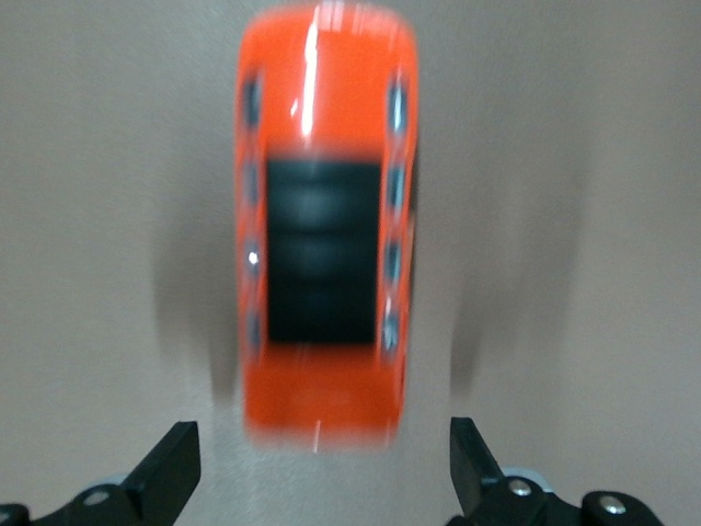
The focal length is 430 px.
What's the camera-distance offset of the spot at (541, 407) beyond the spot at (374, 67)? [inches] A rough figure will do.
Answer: 2 inches
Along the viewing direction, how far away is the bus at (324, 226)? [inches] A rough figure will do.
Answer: 5 inches
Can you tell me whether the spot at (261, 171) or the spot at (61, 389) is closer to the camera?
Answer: The spot at (261, 171)
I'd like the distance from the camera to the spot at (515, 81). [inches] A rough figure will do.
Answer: 6 inches
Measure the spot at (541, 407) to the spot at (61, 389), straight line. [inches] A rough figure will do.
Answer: 7 inches
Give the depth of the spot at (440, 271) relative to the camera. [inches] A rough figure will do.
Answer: 6 inches
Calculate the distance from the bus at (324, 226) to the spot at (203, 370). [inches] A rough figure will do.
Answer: 3 inches
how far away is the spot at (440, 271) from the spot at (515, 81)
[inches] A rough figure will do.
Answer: 3 inches
